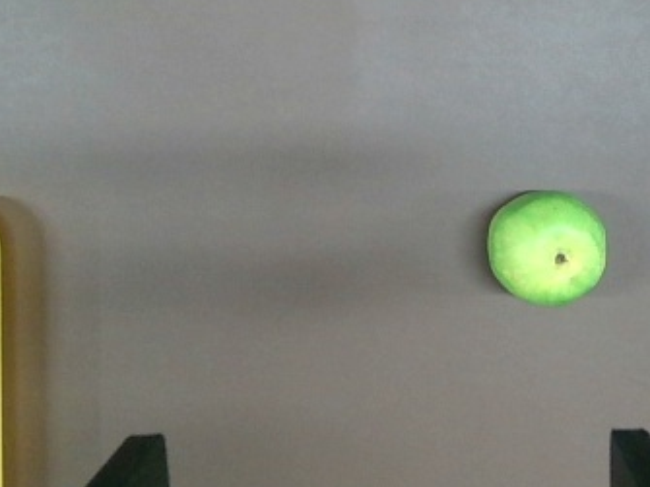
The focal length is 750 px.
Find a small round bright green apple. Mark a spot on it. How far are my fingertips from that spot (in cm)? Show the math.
Where the fingertips would meet: pixel (389, 445), depth ≈ 16.4 cm
Small round bright green apple: pixel (544, 237), depth ≈ 48.3 cm
Forward = object depth - fingertip depth = 48.3 - 16.4 = 31.9 cm
Right of the fingertips ≈ 7.8 cm
Down from the fingertips ≈ -1.8 cm
Straight-line distance = sqrt(forward^2 + right^2 + down^2) = sqrt(31.9^2 + 7.8^2 + (-1.8)^2) = 32.9 cm
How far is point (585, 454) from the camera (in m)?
0.56
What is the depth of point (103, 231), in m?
0.55
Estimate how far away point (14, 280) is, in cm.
55.6
